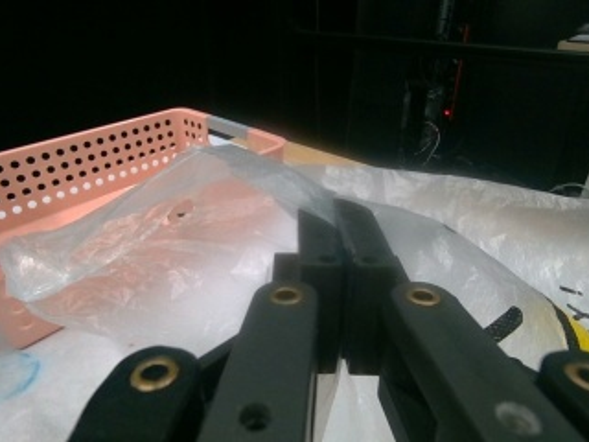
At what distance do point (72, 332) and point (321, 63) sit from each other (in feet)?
4.112

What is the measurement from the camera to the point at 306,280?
0.272ft

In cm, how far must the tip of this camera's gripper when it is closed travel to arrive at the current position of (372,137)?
156.0

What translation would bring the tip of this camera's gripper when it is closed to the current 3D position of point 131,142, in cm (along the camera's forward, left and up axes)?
(38.7, 21.3, 10.6)

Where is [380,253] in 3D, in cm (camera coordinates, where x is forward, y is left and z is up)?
(8.5, -1.8, -0.7)

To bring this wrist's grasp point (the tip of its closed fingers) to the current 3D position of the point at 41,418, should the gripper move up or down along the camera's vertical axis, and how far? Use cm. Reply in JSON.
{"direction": "down", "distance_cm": 11.2}

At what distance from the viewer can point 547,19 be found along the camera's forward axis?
1490mm

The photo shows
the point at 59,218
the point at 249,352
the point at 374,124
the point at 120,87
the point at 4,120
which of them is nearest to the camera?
the point at 249,352

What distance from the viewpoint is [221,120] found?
48.6 centimetres

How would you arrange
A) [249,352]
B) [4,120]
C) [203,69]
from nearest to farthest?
1. [249,352]
2. [4,120]
3. [203,69]

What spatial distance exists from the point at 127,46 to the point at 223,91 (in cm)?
39.0

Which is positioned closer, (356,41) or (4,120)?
(4,120)

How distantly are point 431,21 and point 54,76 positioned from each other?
4.714 ft

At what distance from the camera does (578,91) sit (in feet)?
4.548

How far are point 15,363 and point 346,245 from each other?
0.975ft

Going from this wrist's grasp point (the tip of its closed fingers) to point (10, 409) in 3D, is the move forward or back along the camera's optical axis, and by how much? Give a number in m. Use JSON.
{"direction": "forward", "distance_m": 0.138}

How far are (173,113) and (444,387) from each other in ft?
1.746

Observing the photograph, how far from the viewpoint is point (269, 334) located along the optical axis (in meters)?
0.064

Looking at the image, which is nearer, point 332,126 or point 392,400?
point 392,400

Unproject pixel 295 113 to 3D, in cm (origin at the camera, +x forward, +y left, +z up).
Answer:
(146.2, -0.4, 39.3)

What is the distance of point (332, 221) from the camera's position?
108 mm

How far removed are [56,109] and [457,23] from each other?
159.2 cm

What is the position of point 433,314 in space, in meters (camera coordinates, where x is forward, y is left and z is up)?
(0.067, -0.024, -0.016)

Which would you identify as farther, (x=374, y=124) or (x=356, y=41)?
(x=374, y=124)

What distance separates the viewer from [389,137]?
1.702m

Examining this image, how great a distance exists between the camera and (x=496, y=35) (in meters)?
1.655

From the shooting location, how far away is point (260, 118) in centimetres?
148.3
